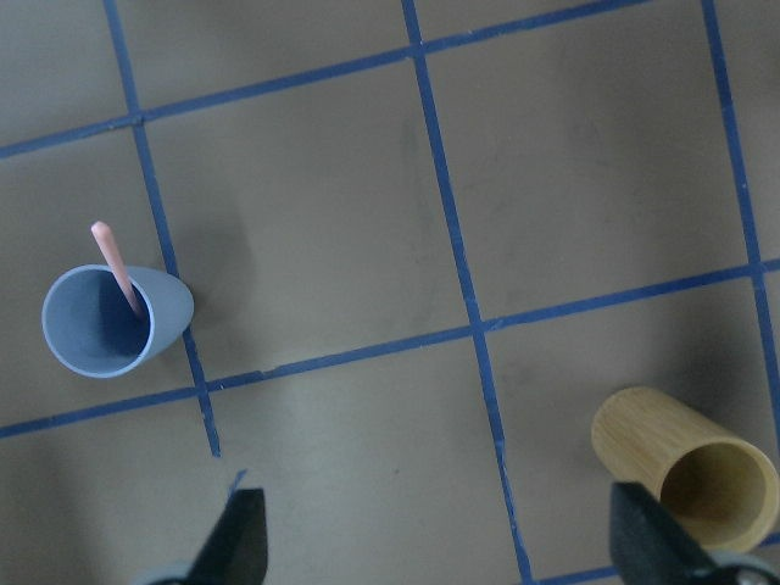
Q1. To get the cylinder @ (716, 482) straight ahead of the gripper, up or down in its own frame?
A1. Down

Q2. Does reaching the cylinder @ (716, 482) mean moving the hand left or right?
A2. Right

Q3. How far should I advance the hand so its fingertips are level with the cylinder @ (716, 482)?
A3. About 22.9 centimetres

